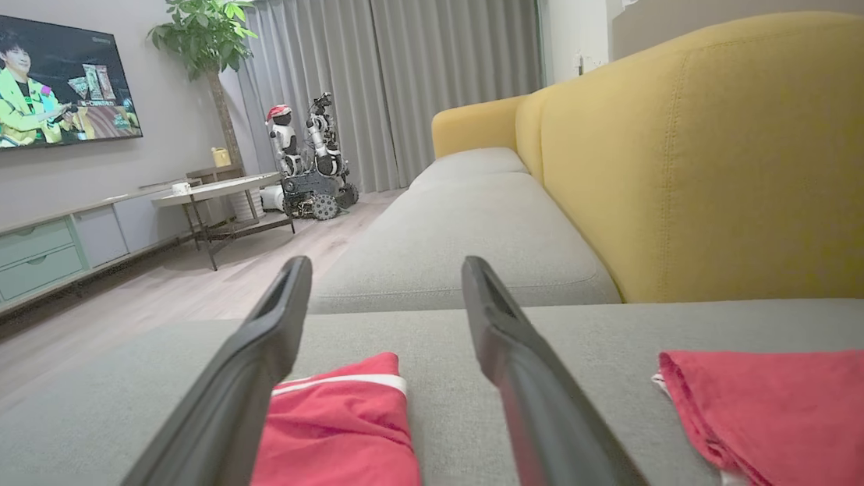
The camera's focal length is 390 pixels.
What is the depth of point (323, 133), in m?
3.054
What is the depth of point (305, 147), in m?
4.021
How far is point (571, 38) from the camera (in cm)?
217.6
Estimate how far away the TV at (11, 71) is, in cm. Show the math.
Physical size ≈ 71.8 cm
Endpoints: (6, 16), (18, 148)
Apparent size = √((18 - 6)² + (148 - 16)²) = 133 px
Distance = focal length · physical size / apparent size = 390 · 71.8 / 133 = 210.5 cm
